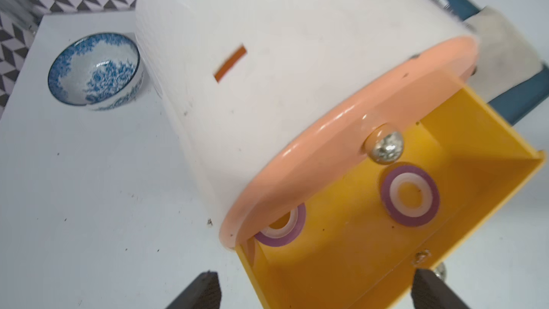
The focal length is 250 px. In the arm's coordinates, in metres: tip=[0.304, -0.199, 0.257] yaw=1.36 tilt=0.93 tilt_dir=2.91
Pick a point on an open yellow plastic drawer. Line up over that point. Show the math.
Open yellow plastic drawer: at (351, 244)
Going straight down, the gripper lands at: (296, 270)
Error right in the image ≈ 0.052 m
Error up in the image ≈ 0.020 m
Image right, in the arm's axes = (cos(yaw), sin(yaw)) = (cos(1.36), sin(1.36)) = (0.209, 0.978)
Image up, in the arm's axes = (-sin(yaw), cos(yaw)) = (-0.978, 0.209)
Move = error right × image right + error up × image up = 0.052 × (0.209, 0.978) + 0.020 × (-0.978, 0.209) = (-0.009, 0.055) m
Target = tip + move = (0.304, -0.199) + (-0.009, 0.055) = (0.295, -0.144) m
Distance to move = √((-0.009)² + 0.055²) = 0.056 m
Lined up before moving (within 0.02 m)? 0.056 ≥ 0.02, so no
